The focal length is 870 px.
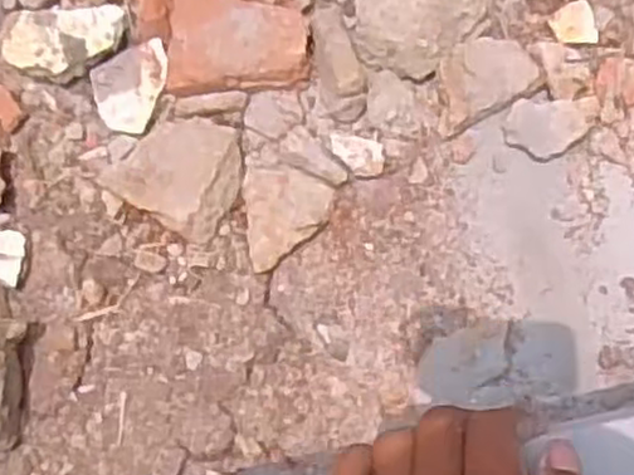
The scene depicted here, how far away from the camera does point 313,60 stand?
63.8cm

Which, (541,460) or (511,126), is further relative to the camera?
(511,126)

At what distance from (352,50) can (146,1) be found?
16.4 cm

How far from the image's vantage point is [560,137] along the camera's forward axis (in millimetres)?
592

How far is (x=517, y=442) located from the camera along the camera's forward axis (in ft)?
1.106

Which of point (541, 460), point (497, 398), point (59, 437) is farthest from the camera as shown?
point (59, 437)

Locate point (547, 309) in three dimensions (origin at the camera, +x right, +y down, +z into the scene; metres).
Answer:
(0.154, 0.049, 0.575)

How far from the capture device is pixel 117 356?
2.024 ft

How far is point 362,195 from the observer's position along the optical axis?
0.615 metres

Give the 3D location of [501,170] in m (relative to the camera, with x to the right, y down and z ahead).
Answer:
(0.127, -0.046, 0.600)

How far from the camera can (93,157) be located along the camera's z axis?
649 mm

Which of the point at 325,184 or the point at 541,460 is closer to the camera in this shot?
the point at 541,460

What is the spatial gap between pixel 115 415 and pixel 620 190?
0.383 m

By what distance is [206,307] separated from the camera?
24.28 inches

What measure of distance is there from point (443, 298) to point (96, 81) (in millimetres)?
300

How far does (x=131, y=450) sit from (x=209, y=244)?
153 millimetres

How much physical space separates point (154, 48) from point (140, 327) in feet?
0.669

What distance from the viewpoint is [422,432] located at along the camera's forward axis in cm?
34.6

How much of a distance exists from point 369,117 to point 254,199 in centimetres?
10.1

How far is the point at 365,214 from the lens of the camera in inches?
24.09

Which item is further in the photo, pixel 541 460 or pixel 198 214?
pixel 198 214

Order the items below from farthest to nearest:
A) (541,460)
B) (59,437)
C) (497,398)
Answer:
(59,437) > (497,398) > (541,460)

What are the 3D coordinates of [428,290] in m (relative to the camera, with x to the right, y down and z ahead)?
(0.076, 0.037, 0.592)
